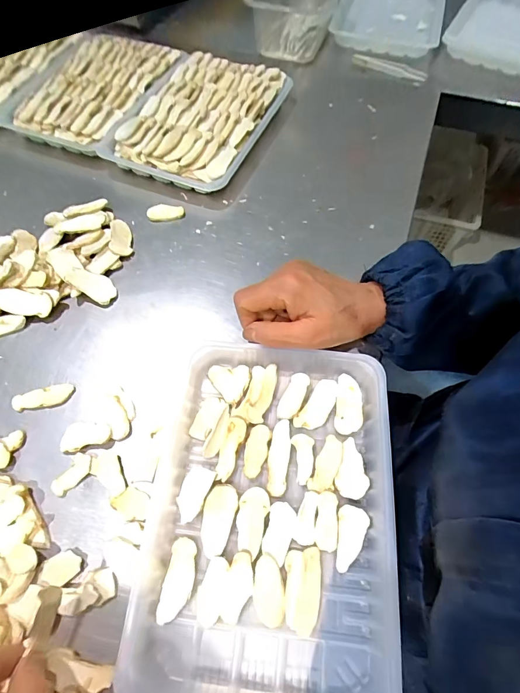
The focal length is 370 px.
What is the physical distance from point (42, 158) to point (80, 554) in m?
0.447

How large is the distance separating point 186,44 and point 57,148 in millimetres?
324

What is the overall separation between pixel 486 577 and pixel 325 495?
0.376 ft

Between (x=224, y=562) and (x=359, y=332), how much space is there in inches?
7.60

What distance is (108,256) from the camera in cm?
36.6

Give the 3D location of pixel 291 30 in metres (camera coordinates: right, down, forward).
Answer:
(0.046, -0.456, 0.528)

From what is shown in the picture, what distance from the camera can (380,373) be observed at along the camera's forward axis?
290mm

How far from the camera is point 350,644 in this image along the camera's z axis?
9.10 inches

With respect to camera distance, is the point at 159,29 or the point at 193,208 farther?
the point at 159,29

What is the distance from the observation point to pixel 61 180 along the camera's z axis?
17.21 inches

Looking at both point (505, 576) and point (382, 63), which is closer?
point (505, 576)

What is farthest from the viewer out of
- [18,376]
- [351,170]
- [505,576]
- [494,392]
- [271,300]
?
[351,170]

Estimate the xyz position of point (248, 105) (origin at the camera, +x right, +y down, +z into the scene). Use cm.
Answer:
(-1.3, -28.2, 42.8)

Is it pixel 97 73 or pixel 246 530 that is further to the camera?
pixel 97 73

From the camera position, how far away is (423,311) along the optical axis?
27.8 cm

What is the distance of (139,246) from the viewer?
0.379 m

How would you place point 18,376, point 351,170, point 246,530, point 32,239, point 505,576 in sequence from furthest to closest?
point 351,170
point 32,239
point 18,376
point 246,530
point 505,576

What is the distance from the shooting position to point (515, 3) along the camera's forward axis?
61.1 cm

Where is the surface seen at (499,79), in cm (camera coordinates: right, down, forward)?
(34.5, -38.3, 52.6)

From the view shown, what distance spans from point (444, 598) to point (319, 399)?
0.149 meters

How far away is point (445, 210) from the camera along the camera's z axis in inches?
40.48

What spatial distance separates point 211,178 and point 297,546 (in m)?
0.362

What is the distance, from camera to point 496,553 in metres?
0.158
